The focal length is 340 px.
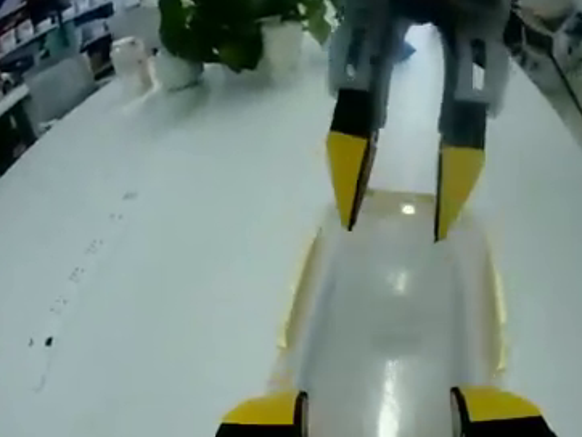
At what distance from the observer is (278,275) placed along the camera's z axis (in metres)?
0.286

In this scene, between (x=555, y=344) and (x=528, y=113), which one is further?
(x=528, y=113)

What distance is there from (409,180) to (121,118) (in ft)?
2.005

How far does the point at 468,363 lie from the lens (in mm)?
196

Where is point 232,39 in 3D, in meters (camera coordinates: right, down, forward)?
(-0.118, -0.305, 0.531)

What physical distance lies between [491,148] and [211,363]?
1.316ft

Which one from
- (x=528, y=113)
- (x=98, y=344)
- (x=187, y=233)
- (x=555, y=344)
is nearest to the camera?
(x=555, y=344)

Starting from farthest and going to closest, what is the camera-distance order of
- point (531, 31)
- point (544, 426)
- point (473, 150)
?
point (531, 31), point (473, 150), point (544, 426)

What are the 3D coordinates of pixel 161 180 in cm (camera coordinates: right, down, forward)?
(-17.4, -4.9, 42.8)

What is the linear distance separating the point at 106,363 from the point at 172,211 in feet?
0.606

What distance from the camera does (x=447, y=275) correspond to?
0.254 meters

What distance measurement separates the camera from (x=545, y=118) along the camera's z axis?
429 mm

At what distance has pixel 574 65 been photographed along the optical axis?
7.427 ft

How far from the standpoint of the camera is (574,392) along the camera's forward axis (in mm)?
154

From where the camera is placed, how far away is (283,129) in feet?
1.555

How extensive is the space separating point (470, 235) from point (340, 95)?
0.656 ft

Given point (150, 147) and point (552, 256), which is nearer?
point (552, 256)

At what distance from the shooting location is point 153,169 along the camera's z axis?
0.454m

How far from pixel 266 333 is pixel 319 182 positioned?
0.181 meters

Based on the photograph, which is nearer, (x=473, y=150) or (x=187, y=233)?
(x=473, y=150)

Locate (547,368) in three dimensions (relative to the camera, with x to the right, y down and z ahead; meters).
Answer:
(0.177, 0.110, 0.175)

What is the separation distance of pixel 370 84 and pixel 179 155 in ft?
1.228

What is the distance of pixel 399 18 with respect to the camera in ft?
0.502
